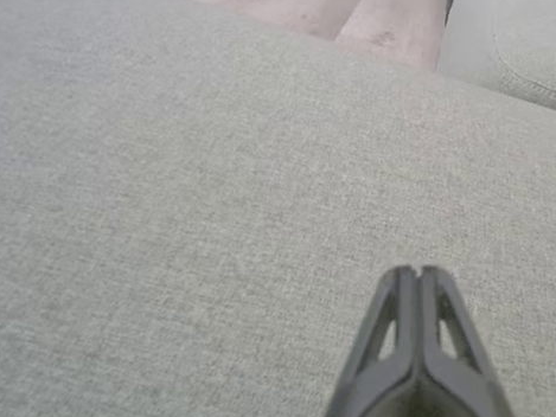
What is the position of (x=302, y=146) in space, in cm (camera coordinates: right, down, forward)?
(1.2, -3.0, 28.1)

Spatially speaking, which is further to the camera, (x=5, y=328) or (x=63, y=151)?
(x=63, y=151)

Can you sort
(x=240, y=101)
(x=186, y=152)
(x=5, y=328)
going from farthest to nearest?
(x=240, y=101)
(x=186, y=152)
(x=5, y=328)

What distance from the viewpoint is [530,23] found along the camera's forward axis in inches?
27.32

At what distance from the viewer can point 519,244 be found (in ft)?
0.791

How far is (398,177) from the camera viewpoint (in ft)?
0.886

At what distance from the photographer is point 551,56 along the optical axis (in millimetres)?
609

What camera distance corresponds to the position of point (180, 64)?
336mm

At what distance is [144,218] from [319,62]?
198 mm

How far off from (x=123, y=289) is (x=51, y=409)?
44 mm

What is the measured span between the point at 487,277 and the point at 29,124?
0.651 ft

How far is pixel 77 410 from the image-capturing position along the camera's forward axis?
0.165 m

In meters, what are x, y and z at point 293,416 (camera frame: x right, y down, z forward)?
(0.004, 0.060, 0.168)

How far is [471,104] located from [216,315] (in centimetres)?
25.3

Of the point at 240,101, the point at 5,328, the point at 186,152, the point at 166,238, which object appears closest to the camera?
the point at 5,328

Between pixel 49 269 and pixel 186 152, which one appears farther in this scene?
pixel 186 152

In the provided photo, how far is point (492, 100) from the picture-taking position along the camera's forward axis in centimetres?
39.3

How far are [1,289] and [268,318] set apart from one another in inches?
3.13

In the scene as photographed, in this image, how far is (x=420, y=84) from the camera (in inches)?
15.18

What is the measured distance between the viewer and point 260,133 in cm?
28.4

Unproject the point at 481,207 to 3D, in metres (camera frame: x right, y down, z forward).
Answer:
(0.095, -0.001, 0.260)

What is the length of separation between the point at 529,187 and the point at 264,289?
0.521 feet

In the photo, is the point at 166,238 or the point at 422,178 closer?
the point at 166,238
